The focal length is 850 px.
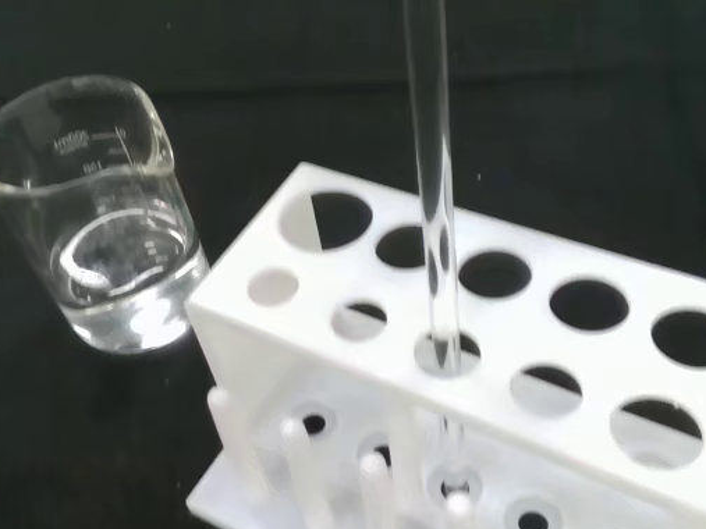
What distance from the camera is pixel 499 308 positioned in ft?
0.803

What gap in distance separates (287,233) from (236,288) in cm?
3.0

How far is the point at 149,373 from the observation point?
0.352 m

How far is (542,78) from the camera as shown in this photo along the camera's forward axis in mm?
455

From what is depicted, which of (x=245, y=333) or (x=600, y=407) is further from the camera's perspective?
(x=245, y=333)

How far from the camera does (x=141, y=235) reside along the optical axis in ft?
1.081

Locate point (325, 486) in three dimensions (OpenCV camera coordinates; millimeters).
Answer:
(-9, 72, 276)

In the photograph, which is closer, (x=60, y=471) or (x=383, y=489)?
(x=383, y=489)

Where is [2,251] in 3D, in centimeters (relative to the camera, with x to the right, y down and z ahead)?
(-16.9, -0.6, 41.1)

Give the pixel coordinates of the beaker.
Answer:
[100,215]

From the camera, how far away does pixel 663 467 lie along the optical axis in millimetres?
292

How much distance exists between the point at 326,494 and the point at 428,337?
7.2 centimetres

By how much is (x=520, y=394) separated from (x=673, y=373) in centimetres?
9.5

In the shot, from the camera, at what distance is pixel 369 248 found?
0.874 feet

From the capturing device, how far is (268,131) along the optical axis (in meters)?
0.451

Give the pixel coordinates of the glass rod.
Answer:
(432, 144)

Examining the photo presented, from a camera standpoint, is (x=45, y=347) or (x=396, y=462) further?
(x=45, y=347)

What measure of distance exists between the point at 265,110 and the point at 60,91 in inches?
5.86

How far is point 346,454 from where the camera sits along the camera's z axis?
31.4 cm
